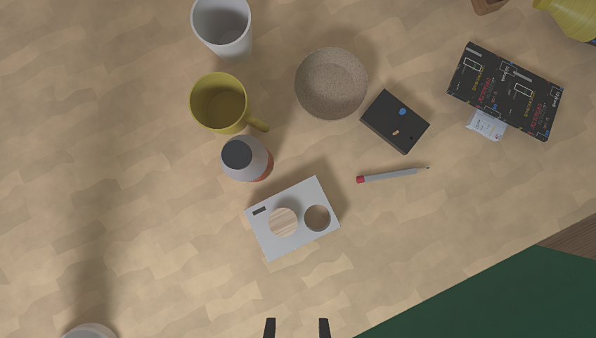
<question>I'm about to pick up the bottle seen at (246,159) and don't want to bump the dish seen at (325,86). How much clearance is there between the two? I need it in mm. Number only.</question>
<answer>74</answer>
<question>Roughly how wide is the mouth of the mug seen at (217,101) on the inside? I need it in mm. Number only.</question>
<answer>71</answer>
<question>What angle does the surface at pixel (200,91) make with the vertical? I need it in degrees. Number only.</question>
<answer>2</answer>
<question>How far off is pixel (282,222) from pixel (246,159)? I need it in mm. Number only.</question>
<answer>150</answer>
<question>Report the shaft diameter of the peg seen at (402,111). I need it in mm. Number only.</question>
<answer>8</answer>
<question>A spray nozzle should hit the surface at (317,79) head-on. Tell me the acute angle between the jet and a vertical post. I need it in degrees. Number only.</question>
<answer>0</answer>
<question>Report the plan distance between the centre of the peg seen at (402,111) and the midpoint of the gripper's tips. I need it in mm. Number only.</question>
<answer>222</answer>
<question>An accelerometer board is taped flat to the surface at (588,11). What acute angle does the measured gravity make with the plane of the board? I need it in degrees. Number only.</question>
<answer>50</answer>
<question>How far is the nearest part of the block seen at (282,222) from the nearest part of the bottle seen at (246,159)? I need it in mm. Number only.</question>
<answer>26</answer>
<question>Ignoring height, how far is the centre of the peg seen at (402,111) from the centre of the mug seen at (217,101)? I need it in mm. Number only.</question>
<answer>249</answer>
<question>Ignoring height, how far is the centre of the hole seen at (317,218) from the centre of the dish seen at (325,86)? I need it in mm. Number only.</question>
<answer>187</answer>
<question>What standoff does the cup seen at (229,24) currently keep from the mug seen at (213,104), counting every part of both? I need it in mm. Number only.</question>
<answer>26</answer>
